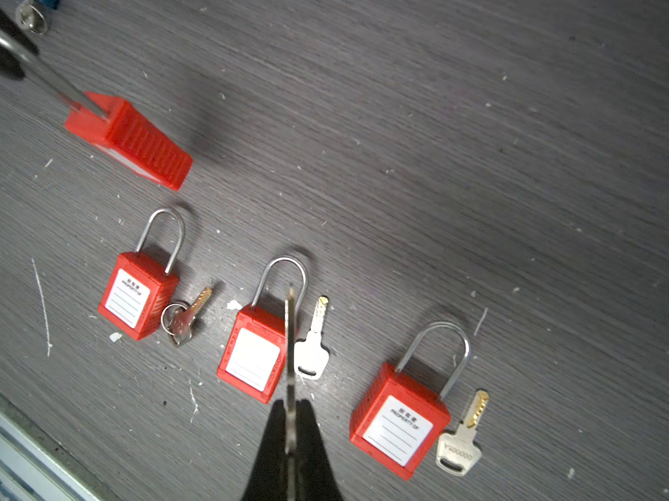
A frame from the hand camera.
Distance from camera: which is greater, the spot at pixel (586,335) or the spot at pixel (36,311)? Reply in plain English.
The spot at pixel (36,311).
What's the depth of the spot at pixel (286,97) in this frame? Reply in plain English.
Its depth is about 17.5 centimetres.
What's the distance to the spot at pixel (67,142) from the camera position? Reply in plain English.
Depth: 18.8 centimetres.
In three-dimensional space, how far apart are the spot at pixel (175,66) and the spot at pixel (67,142)? Reply in plain English.
Roughly 10.5 centimetres in a straight line.
How far does the spot at pixel (116,44) lie from the point of view of this shot? Reply in plain English.
Depth: 18.0 centimetres.
How far are the spot at pixel (621,29) and the spot at pixel (286,97) from each other? Reply in plain English.
That's roughly 17.1 centimetres.
If I'm looking through this camera, how far away is the spot at pixel (621,29)? Reply in plain English.
16.3 centimetres from the camera.
